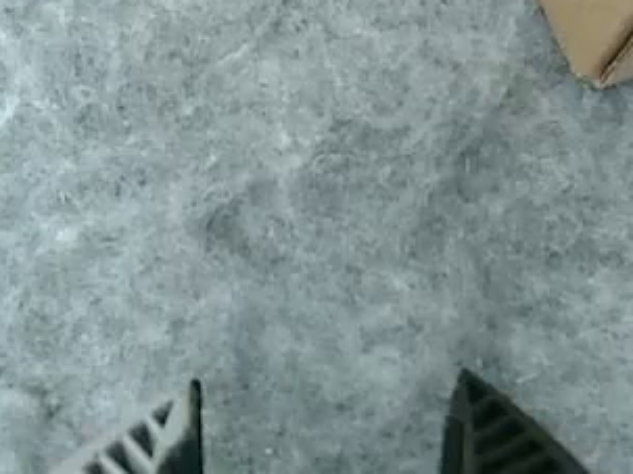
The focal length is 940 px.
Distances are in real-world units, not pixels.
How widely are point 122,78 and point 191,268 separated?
39mm

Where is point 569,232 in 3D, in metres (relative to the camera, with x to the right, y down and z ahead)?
(0.044, -0.001, 0.165)

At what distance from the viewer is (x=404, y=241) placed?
6.48 inches

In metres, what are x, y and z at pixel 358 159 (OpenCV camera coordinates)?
(0.007, -0.014, 0.169)

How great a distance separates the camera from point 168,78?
0.571 feet

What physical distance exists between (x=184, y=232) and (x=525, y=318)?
0.061 meters

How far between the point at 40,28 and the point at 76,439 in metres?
0.077

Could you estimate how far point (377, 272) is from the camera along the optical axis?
0.163 m

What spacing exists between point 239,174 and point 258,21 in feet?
0.099

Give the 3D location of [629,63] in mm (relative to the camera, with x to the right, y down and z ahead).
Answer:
(55, -30, 168)

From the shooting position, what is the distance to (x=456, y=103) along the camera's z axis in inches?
6.80

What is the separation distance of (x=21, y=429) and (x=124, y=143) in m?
0.053

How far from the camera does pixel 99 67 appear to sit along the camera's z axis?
0.574 ft

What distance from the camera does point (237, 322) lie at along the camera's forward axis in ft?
0.524

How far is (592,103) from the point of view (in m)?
0.173

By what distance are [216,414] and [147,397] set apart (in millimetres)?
12

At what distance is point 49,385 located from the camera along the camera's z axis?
15.7cm

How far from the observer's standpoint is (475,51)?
0.577 feet
